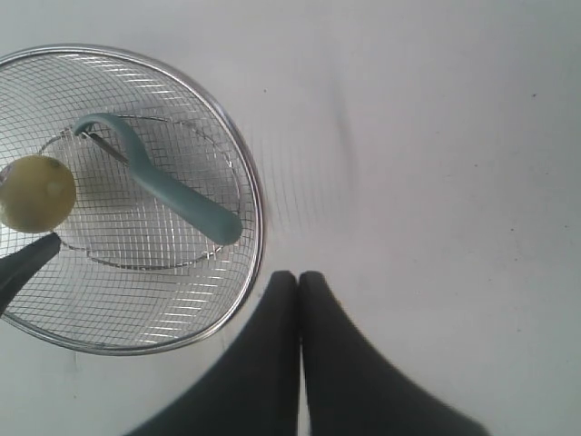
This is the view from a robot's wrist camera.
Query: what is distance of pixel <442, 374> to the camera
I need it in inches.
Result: It's about 11.5 in away.
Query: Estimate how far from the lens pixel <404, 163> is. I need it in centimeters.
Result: Estimated at 27.3 cm.
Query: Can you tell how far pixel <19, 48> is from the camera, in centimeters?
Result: About 37.3 cm.
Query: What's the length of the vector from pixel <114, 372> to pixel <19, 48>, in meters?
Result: Roughly 0.293 m in a straight line.
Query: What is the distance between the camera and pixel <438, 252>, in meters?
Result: It's 0.276 m away.
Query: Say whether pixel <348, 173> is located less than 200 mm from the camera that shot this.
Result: no
